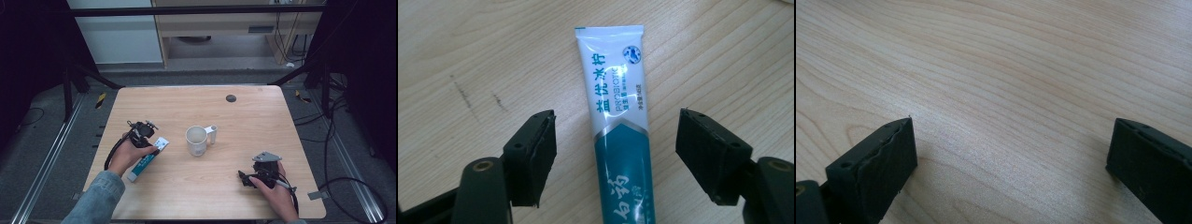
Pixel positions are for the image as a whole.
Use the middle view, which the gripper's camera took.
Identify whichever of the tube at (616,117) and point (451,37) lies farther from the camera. point (451,37)
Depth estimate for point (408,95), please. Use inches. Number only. 6.1
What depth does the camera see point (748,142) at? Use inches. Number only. 5.3
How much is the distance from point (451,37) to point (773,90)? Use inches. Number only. 9.2
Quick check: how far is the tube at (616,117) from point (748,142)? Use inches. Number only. 3.6
